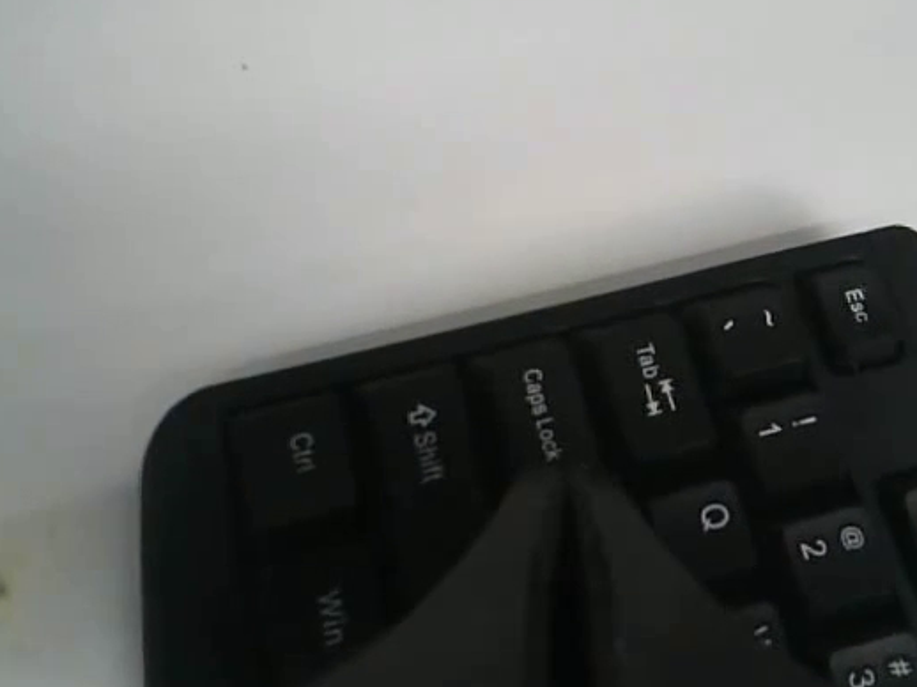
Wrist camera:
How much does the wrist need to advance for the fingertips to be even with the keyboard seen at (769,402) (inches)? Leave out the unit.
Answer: 1.1
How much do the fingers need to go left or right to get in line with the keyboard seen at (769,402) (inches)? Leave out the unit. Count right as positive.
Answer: +1.3
